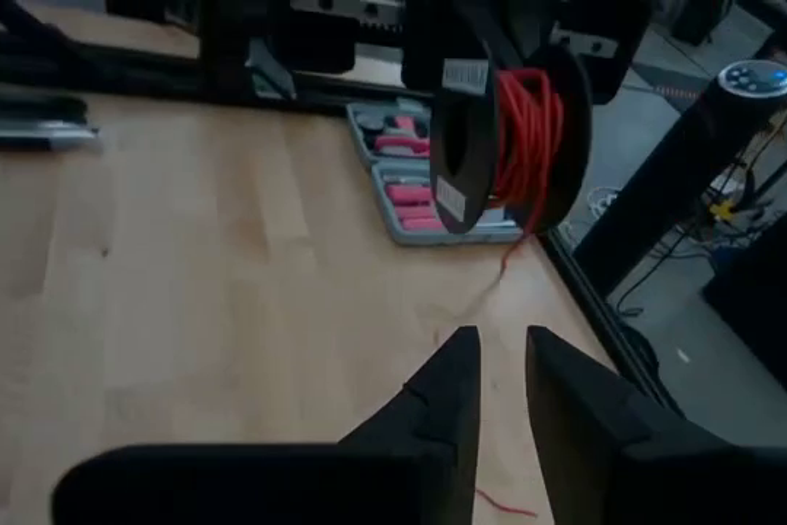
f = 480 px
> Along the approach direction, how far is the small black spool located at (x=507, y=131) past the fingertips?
Approx. 58 millimetres.
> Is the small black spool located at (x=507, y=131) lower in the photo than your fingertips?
No.
